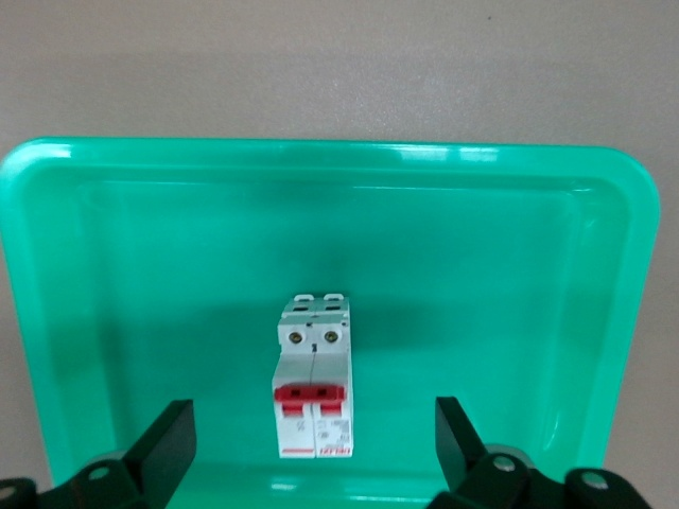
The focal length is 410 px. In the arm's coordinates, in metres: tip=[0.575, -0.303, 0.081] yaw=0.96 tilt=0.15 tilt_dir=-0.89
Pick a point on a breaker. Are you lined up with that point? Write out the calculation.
Breaker: at (314, 367)
Going straight down, the gripper lands at: (319, 378)
Gap right in the image ≈ -0.003 m
Gap up in the image ≈ -0.001 m
Image right, in the arm's axes = (cos(yaw), sin(yaw)) = (cos(0.96), sin(0.96)) = (0.574, 0.819)
Image up, in the arm's axes = (-sin(yaw), cos(yaw)) = (-0.819, 0.574)
Move = gap right × image right + gap up × image up = -0.003 × (0.574, 0.819) + (-0.001) × (-0.819, 0.574) = (-0.001, -0.003) m
Target = tip + move = (0.575, -0.303) + (-0.001, -0.003) = (0.574, -0.306) m
Distance to move = √((-0.001)² + (-0.003)²) = 0.003 m
Lined up (within 0.02 m)? 0.003 < 0.02, so yes
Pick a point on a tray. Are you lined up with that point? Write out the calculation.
Tray: at (529, 264)
Going straight down, the gripper lands at: (319, 378)
Gap right in the image ≈ 0.116 m
Gap up in the image ≈ 0.033 m
Image right, in the arm's axes = (cos(yaw), sin(yaw)) = (cos(0.96), sin(0.96)) = (0.574, 0.819)
Image up, in the arm's axes = (-sin(yaw), cos(yaw)) = (-0.819, 0.574)
Move = gap right × image right + gap up × image up = 0.116 × (0.574, 0.819) + 0.033 × (-0.819, 0.574) = (0.040, 0.114) m
Target = tip + move = (0.575, -0.303) + (0.040, 0.114) = (0.615, -0.189) m
Distance to move = √(0.040² + 0.114²) = 0.121 m
Lined up (within 0.02 m)? 0.121 ≥ 0.02, so no
